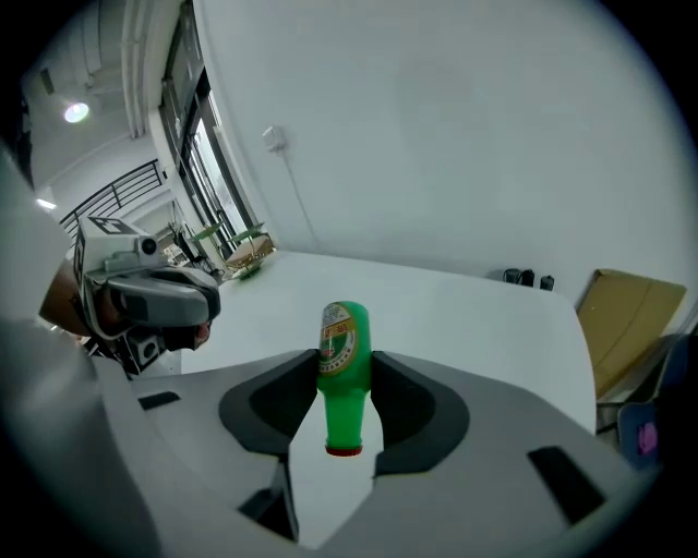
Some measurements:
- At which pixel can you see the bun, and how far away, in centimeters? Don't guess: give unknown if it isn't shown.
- unknown
- What's the distance to pixel (354, 198) from the camera position? [centimeters]
- 53.4 centimetres
